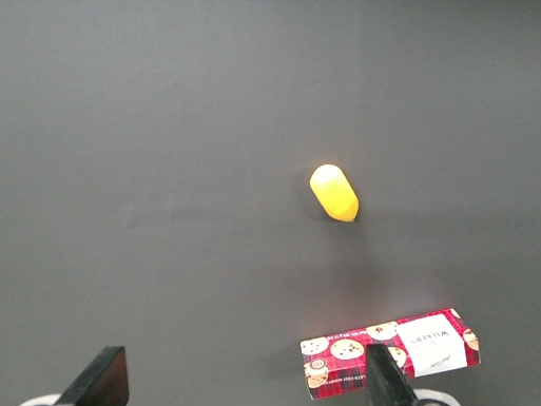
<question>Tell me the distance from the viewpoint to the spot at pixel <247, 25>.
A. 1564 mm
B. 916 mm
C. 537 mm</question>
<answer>C. 537 mm</answer>
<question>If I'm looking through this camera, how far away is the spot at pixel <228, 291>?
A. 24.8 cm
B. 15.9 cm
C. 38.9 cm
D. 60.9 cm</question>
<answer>D. 60.9 cm</answer>
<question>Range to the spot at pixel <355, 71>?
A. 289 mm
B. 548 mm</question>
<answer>B. 548 mm</answer>
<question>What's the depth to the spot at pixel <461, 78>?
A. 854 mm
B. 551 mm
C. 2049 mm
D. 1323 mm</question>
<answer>B. 551 mm</answer>
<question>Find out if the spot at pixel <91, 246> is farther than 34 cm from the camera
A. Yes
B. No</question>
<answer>A. Yes</answer>
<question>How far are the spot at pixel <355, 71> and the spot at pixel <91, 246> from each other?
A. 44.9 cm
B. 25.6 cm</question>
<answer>A. 44.9 cm</answer>
